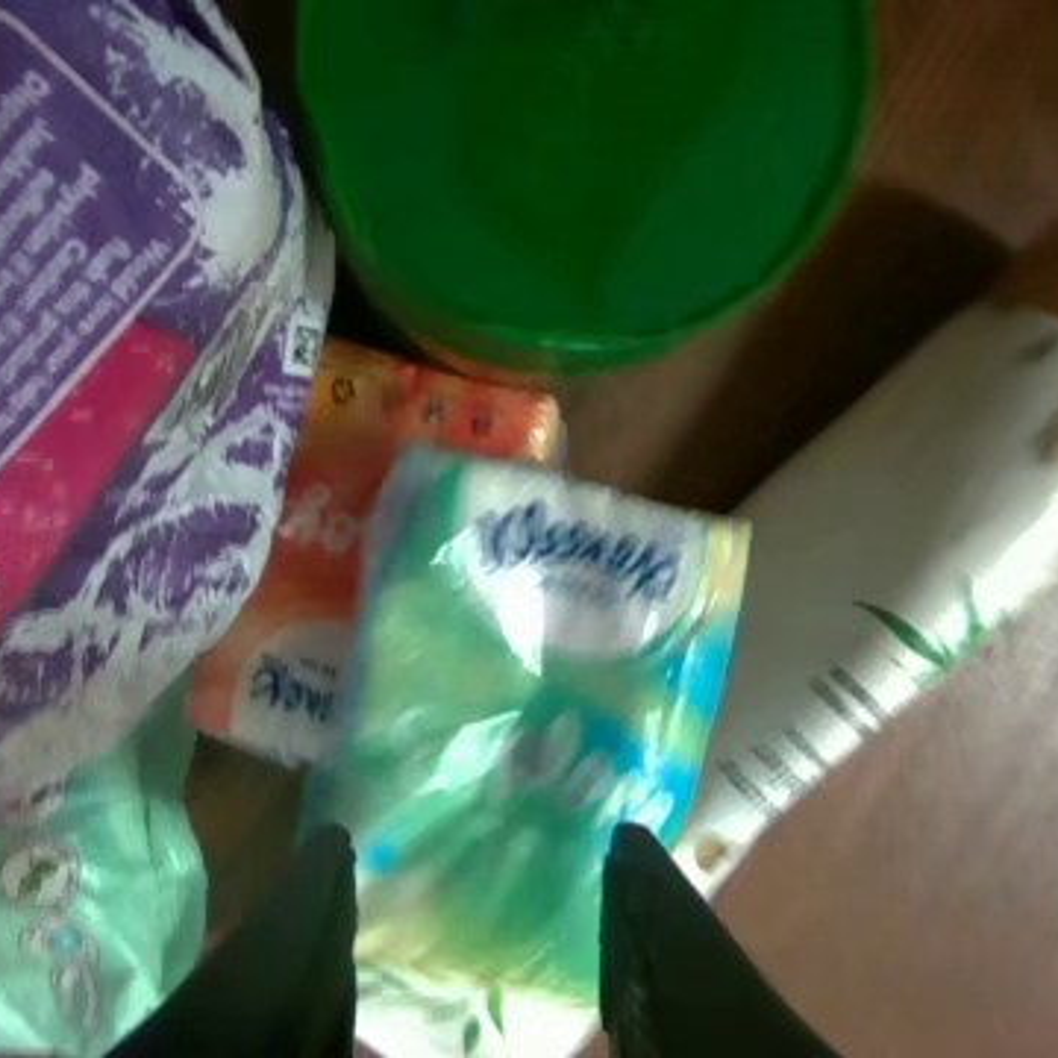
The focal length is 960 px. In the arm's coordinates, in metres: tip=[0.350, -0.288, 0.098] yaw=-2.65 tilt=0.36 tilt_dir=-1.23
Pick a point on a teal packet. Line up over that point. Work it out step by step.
Teal packet: pixel (551, 586)
Going straight down, the gripper lands at: (453, 765)
Gap right in the image ~ 0.013 m
Gap up in the image ~ 0.024 m
Image right, in the arm's axes = (cos(yaw), sin(yaw)) = (cos(-2.65), sin(-2.65)) = (-0.882, -0.472)
Image up, in the arm's axes = (-sin(yaw), cos(yaw)) = (0.472, -0.882)
Move = gap right * image right + gap up * image up = 0.013 * (-0.882, -0.472) + 0.024 * (0.472, -0.882) = (0.000, -0.027) m
Target = tip + move = (0.350, -0.288) + (0.000, -0.027) = (0.350, -0.315) m
Length of the move = sqrt(0.000**2 + (-0.027)**2) = 0.027 m
Lined up already (within 0.02 m)? 0.027 >= 0.02, so no
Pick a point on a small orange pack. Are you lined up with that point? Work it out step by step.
Small orange pack: pixel (389, 401)
Going straight down, the gripper lands at: (453, 765)
Gap right in the image ~ -0.009 m
Gap up in the image ~ 0.050 m
Image right, in the arm's axes = (cos(yaw), sin(yaw)) = (cos(-2.65), sin(-2.65)) = (-0.882, -0.472)
Image up, in the arm's axes = (-sin(yaw), cos(yaw)) = (0.472, -0.882)
Move = gap right * image right + gap up * image up = -0.009 * (-0.882, -0.472) + 0.050 * (0.472, -0.882) = (0.032, -0.040) m
Target = tip + move = (0.350, -0.288) + (0.032, -0.040) = (0.382, -0.328) m
Length of the move = sqrt(0.032**2 + (-0.040)**2) = 0.051 m
Lined up (within 0.02 m)? 0.051 >= 0.02, so no
